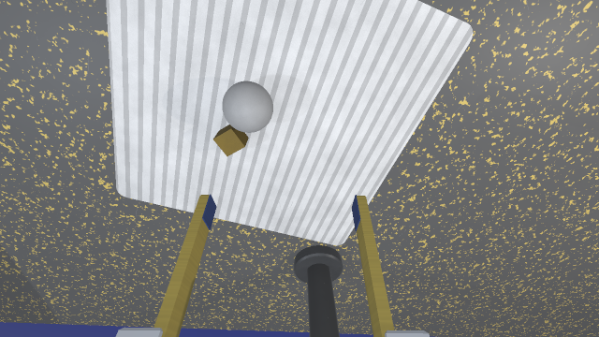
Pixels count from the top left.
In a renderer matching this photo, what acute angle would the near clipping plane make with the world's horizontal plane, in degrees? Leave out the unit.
31

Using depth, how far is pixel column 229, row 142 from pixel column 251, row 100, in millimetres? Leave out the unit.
72

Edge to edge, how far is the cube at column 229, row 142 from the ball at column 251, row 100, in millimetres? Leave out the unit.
6

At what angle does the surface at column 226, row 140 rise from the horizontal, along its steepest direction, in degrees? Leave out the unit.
0

